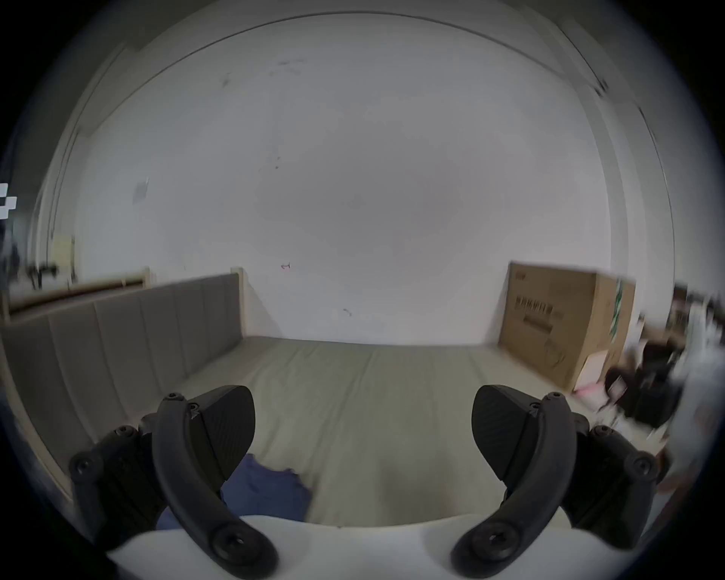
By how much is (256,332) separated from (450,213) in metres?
1.250

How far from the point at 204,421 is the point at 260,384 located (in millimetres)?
723

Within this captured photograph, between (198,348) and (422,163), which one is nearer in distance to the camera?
(198,348)

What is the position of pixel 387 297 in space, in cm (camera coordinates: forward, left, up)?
(109.5, -12.7, -3.4)

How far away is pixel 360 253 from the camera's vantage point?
106.1 centimetres

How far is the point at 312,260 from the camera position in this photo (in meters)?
1.063

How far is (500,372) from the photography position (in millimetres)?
787

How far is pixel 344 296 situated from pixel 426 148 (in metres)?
0.917

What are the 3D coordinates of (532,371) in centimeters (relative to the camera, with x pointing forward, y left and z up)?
(76.0, -80.3, -38.2)

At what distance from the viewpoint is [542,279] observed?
2.656 feet

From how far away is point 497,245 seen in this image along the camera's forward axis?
105.5 cm

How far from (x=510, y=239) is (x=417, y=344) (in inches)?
32.66

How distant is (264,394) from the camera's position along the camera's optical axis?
597 mm

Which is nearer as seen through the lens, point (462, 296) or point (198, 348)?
point (198, 348)

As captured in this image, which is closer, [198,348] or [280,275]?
[198,348]

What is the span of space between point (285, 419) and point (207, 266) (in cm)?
103.0

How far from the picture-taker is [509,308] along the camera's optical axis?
1067 mm

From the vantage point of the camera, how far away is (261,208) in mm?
1016

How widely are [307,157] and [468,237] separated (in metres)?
0.960

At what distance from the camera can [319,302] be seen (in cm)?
109.3

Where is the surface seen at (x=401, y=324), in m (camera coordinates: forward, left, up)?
(1.116, -0.205, -0.178)
